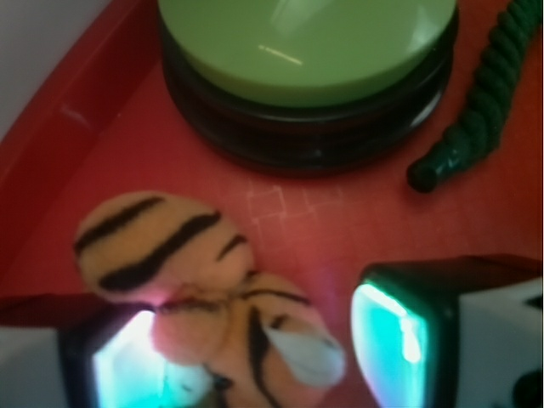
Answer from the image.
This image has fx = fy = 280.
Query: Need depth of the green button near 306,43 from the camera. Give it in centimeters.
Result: Its depth is about 6 centimeters.
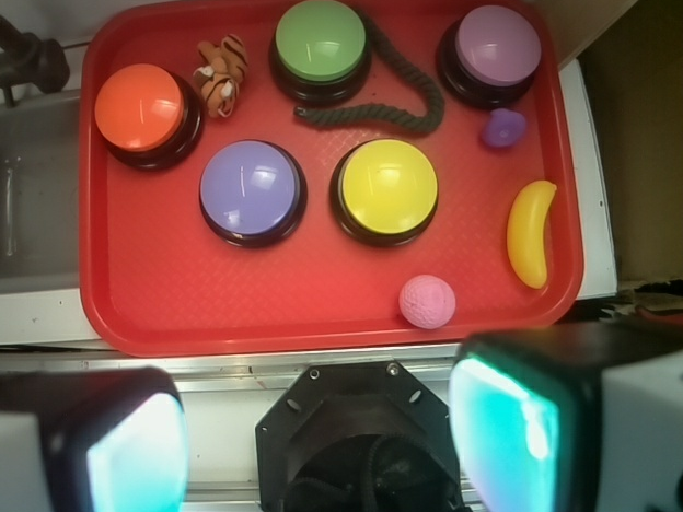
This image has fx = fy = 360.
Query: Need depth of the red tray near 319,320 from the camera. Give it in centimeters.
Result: Its depth is about 29 centimeters.
